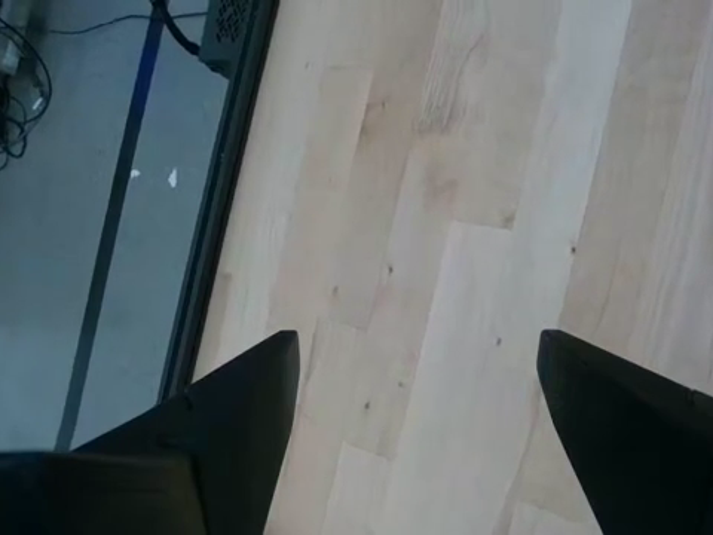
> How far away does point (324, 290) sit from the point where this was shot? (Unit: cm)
About 41 cm.
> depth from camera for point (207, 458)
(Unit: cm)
About 6 cm.
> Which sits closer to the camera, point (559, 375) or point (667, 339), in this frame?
Point (559, 375).
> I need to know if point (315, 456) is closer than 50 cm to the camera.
Yes.
